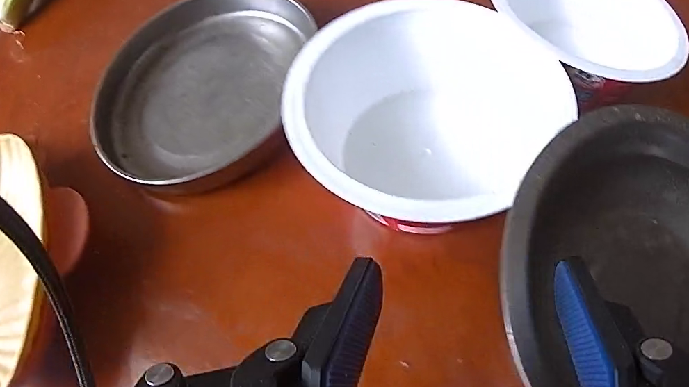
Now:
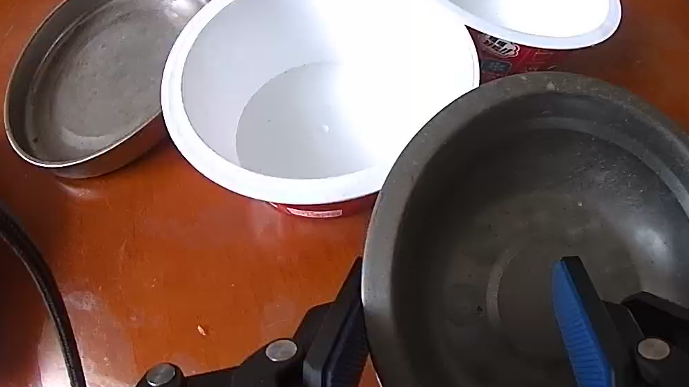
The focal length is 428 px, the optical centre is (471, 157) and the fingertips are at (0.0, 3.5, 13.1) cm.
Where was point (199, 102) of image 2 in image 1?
[316, 123]
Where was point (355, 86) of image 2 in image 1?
[452, 113]
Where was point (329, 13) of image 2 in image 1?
[427, 46]
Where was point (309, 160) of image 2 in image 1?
[416, 181]
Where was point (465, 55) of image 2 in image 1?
[563, 89]
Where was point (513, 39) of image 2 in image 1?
[599, 73]
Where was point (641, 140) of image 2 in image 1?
out of view
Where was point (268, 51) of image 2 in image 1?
[370, 78]
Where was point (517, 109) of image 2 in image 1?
[612, 136]
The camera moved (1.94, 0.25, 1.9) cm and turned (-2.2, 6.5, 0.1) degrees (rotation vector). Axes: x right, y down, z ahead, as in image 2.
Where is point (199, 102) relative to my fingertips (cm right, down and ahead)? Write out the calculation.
Match in image 1: (316, 123)
Lens distortion: too large to triangulate
Estimated depth ≈ 12.1 cm
Right of the camera ≈ -9.1 cm
Down from the camera ≈ -1.8 cm
From the fingertips = (right, down, depth) - fingertips = (-9.1, -1.8, 12.1) - (0.0, 3.5, 13.1) = (-9.1, -5.3, -1.0) cm
Would the fingertips close on that exact spot? no
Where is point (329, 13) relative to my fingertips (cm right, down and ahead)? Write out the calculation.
Match in image 1: (427, 46)
Lens distortion: too large to triangulate
Estimated depth ≈ 16.7 cm
Right of the camera ≈ -6.1 cm
Down from the camera ≈ -6.1 cm
From the fingertips = (right, down, depth) - fingertips = (-6.1, -6.1, 16.7) - (0.0, 3.5, 13.1) = (-6.1, -9.6, 3.6) cm
Would the fingertips close on that exact spot? no
